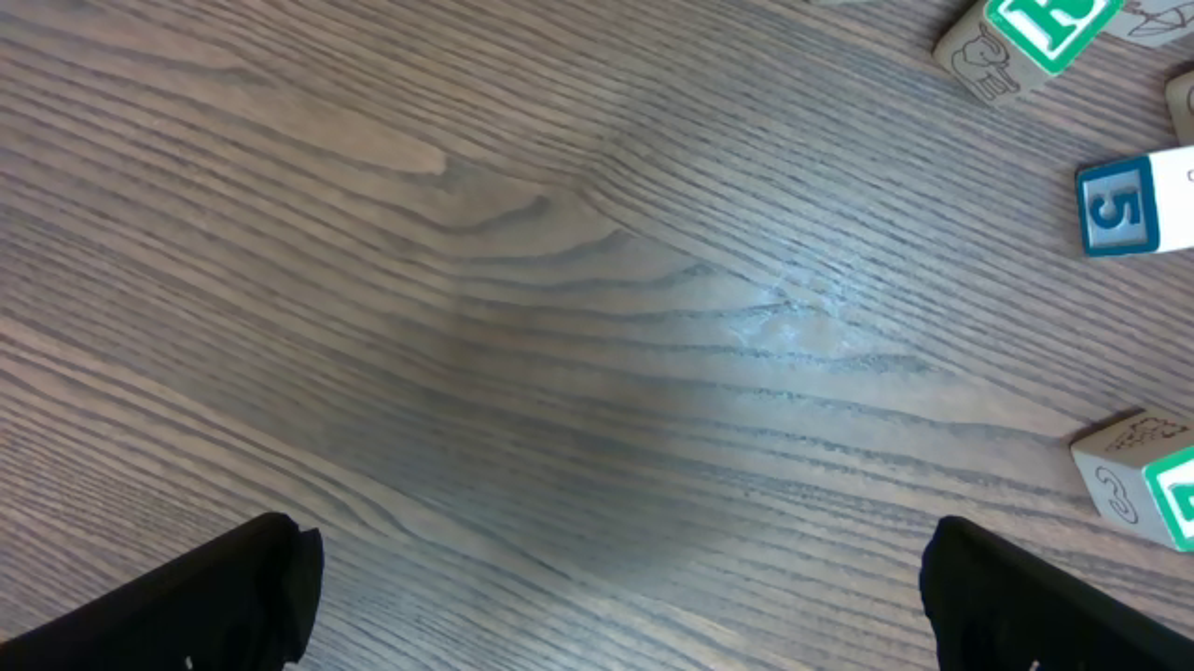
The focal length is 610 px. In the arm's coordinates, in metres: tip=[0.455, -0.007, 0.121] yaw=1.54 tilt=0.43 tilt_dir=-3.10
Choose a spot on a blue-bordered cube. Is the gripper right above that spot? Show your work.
Blue-bordered cube: at (1138, 189)
Where the gripper would land: (608, 420)
Gap right in the picture ≈ 0.163 m
Gap up in the picture ≈ 0.078 m
Picture right, in the arm's axes = (cos(yaw), sin(yaw)) = (cos(1.54), sin(1.54)) = (0.031, 1.000)
Picture up, in the arm's axes = (-sin(yaw), cos(yaw)) = (-1.000, 0.031)
Move = gap right · picture right + gap up · picture up = 0.163 · (0.031, 1.000) + 0.078 · (-1.000, 0.031) = (-0.073, 0.165) m
Goal = tip + move = (0.455, -0.007) + (-0.073, 0.165) = (0.382, 0.158) m
Length of the move = √((-0.073)² + 0.165²) = 0.180 m
Lined up (within 0.02 m)? 0.180 ≥ 0.02, so no
